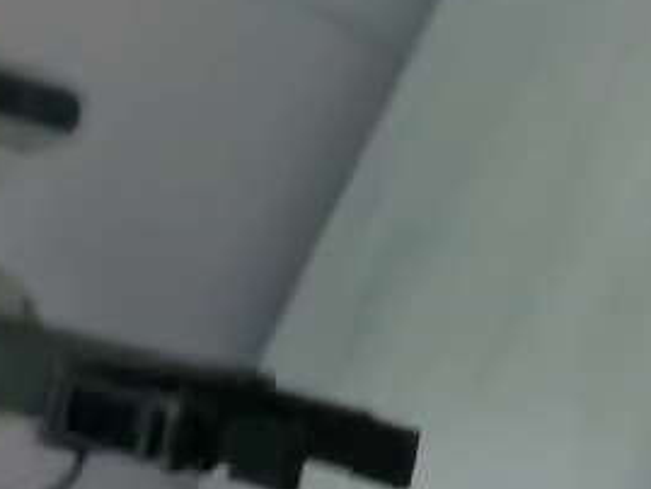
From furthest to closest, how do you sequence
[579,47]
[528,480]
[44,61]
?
1. [44,61]
2. [579,47]
3. [528,480]

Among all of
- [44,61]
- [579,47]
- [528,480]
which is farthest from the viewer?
[44,61]

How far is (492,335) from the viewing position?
692 millimetres

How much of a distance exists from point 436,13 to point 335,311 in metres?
0.212

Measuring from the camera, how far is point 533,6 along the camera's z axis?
0.823m

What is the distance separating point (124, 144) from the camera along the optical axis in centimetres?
94.6

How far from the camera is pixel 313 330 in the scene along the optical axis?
0.871m

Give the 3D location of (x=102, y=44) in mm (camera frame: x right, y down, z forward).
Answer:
(-139, -125, 932)

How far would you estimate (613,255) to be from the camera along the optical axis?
25.01 inches

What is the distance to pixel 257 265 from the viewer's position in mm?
992

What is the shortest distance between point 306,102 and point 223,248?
0.112 meters

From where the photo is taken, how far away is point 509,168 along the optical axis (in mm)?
755

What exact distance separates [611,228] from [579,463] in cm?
11.6

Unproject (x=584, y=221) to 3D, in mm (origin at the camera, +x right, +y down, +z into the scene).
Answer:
(119, -11, 668)

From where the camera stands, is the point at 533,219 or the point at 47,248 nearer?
the point at 533,219

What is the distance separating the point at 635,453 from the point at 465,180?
0.263m

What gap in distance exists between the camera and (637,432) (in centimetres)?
56.4

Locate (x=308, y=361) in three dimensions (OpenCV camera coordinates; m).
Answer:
(-0.010, 0.069, 0.858)

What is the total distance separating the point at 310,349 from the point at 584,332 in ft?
0.869

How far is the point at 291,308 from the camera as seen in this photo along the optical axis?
3.008 ft

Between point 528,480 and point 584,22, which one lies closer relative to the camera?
point 528,480

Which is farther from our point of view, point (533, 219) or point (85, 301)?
point (85, 301)

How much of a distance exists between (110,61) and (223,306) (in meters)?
0.178
